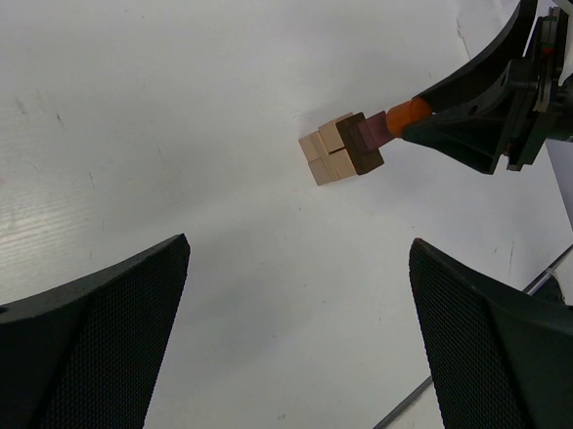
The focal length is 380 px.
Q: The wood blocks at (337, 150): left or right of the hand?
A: right
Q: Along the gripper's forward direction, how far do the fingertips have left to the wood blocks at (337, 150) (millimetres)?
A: 218 millimeters
